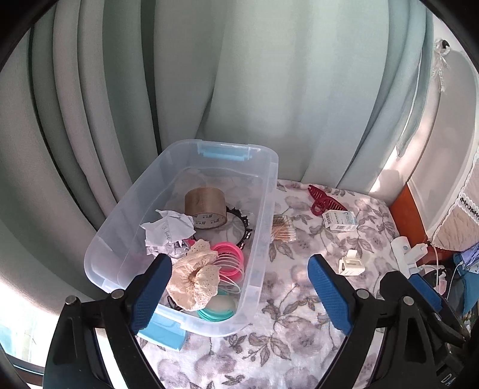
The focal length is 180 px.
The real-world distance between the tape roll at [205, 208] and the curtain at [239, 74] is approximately twenty-eight centimetres.
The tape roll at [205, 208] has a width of eight centimetres.
